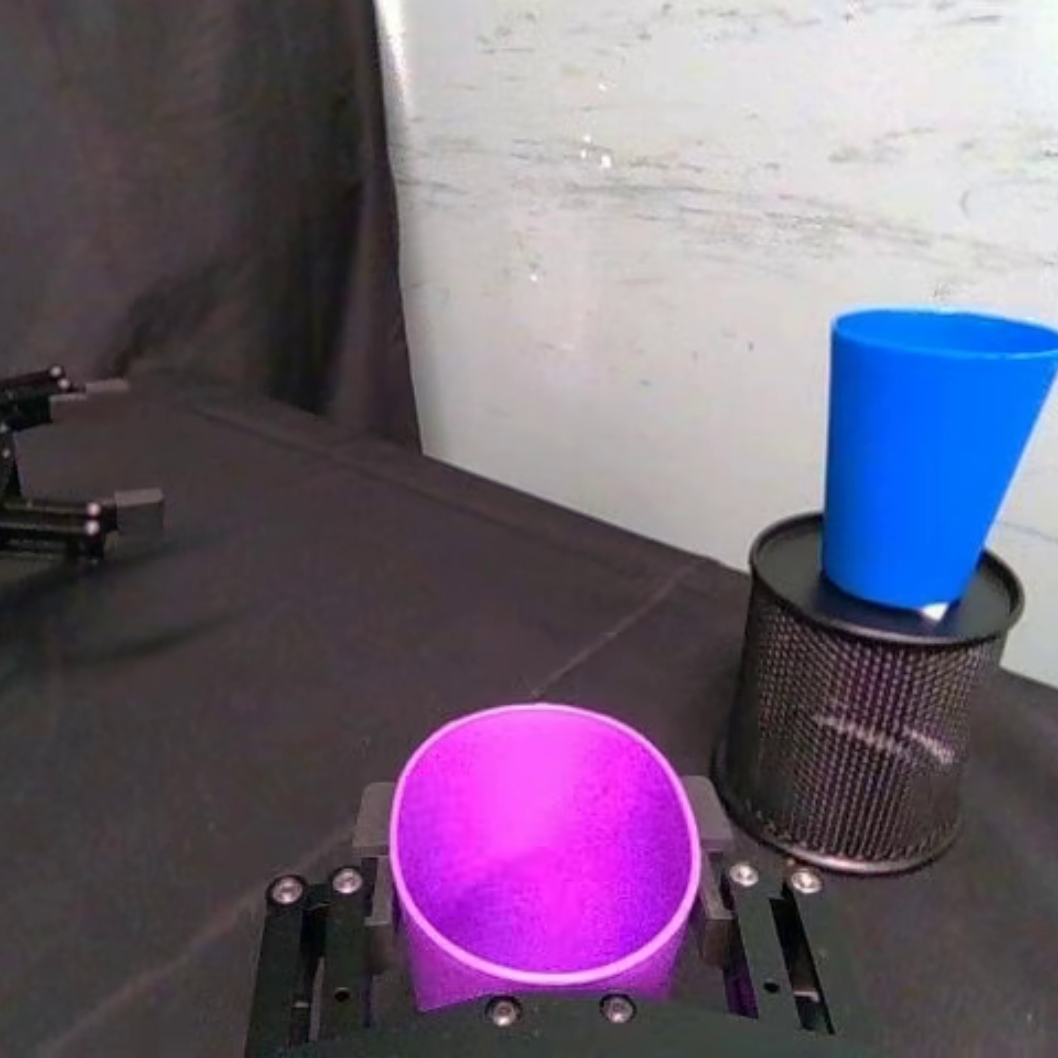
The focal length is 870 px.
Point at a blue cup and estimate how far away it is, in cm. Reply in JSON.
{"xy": [931, 457], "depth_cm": 24.2}
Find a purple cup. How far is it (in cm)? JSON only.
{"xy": [538, 867], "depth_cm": 17.2}
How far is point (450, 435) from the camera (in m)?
1.05
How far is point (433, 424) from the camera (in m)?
1.07
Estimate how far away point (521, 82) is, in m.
0.81
